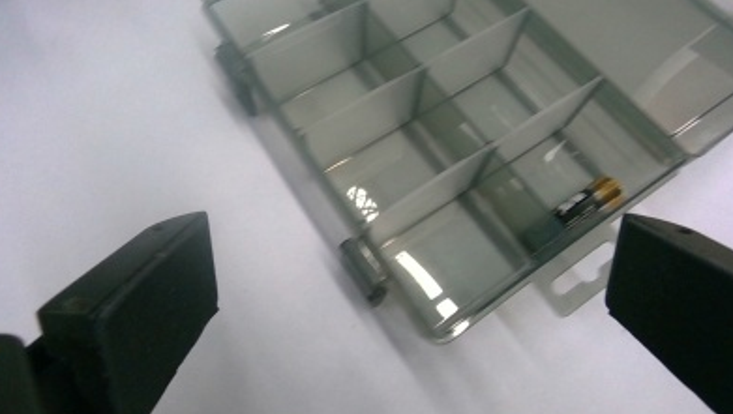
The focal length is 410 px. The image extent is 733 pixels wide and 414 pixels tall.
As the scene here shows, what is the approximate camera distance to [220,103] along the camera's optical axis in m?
0.224

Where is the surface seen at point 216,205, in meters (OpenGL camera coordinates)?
(-0.074, 0.001, -0.202)

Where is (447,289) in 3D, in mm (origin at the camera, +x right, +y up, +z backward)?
(37, -38, -185)

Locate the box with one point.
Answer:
[424, 145]

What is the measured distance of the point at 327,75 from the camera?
0.225 metres

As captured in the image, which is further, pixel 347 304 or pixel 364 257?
pixel 347 304

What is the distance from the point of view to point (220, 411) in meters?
0.169

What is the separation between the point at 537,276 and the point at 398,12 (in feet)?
0.506

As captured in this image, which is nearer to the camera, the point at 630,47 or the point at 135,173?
the point at 135,173

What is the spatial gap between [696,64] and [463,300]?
0.636 ft

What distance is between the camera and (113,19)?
24.6 centimetres

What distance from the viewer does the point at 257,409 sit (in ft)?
0.555

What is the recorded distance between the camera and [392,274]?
0.148 metres

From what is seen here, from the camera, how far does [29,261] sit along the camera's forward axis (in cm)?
19.3

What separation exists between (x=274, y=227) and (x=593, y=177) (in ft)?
0.527

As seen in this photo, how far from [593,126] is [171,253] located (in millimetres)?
215

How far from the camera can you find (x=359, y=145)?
0.206 meters

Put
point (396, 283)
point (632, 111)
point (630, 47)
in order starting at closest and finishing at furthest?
1. point (396, 283)
2. point (632, 111)
3. point (630, 47)
